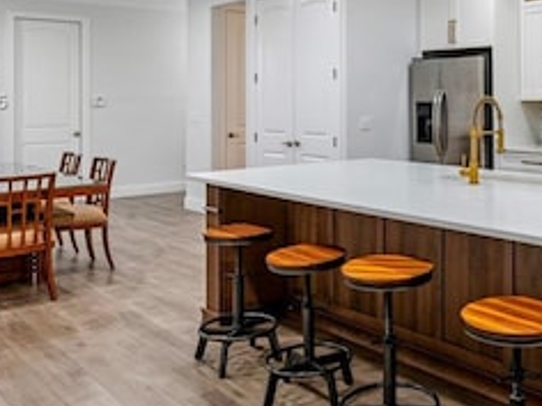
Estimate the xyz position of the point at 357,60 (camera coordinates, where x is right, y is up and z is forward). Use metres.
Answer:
(0.74, 1.23, 6.12)

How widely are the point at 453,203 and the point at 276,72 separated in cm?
458

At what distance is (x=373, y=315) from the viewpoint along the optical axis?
12.1 feet

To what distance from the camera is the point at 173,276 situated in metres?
5.70

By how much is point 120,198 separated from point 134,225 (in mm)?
2054

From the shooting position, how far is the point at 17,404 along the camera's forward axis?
11.7 feet

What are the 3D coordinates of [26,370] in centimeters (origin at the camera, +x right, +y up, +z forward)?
(-111, -77, 400)

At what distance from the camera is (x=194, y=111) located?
8.74m

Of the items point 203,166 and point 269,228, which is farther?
point 203,166

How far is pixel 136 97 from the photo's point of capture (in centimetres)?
997

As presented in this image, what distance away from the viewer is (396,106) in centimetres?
638

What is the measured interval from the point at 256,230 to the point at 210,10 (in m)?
5.01

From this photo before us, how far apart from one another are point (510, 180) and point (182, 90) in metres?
7.47

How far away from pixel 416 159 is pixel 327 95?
3.24 feet

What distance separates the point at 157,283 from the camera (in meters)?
5.53

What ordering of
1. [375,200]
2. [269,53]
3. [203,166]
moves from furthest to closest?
[203,166] → [269,53] → [375,200]

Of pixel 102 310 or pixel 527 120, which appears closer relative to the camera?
pixel 102 310

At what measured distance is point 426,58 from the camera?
20.6ft

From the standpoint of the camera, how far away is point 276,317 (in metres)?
4.28

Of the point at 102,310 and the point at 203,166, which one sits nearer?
the point at 102,310

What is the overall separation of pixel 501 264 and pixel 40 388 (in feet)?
7.16

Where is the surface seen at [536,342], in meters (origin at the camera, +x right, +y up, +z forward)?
(0.76, -0.41, 2.01)

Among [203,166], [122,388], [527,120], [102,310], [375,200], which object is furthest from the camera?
[203,166]
